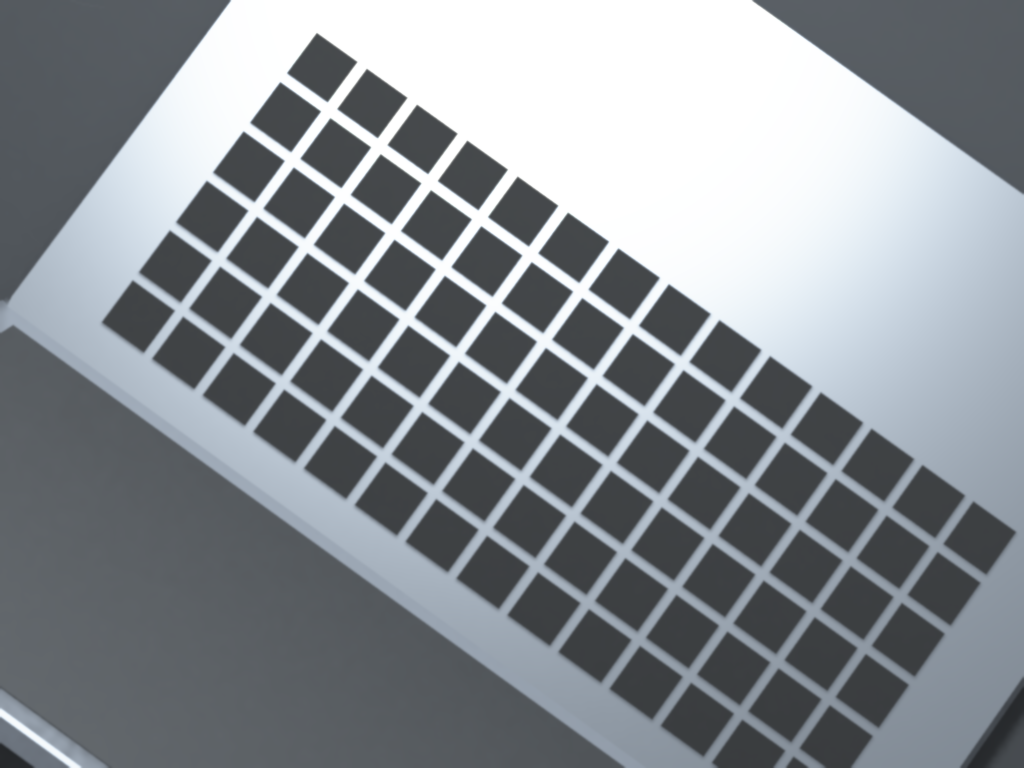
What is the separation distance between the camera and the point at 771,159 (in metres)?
0.982

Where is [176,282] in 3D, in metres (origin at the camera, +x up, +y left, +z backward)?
(0.031, 0.102, -0.973)

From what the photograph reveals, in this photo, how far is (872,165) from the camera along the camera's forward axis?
3.223 ft

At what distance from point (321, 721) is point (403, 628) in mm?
79

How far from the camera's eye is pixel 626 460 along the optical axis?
97.1 centimetres

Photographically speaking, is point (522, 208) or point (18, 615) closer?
point (18, 615)

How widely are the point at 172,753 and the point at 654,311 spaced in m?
0.238

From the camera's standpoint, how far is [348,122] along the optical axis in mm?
980

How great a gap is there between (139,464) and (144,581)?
0.211 ft

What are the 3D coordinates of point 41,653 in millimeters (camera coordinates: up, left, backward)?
(-69, 120, -817)

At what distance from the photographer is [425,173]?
979mm

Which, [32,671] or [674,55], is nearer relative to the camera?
[32,671]

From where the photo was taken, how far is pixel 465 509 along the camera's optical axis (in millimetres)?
969

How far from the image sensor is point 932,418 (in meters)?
0.975

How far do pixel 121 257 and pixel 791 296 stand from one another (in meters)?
0.205

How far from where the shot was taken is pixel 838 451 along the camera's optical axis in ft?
3.191

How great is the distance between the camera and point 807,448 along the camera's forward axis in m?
0.974

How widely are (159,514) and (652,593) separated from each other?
0.507 feet

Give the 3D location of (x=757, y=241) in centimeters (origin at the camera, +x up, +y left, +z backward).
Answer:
(4.4, -7.5, -97.9)

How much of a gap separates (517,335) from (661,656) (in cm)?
10.7

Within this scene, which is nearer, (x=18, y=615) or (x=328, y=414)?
(x=18, y=615)
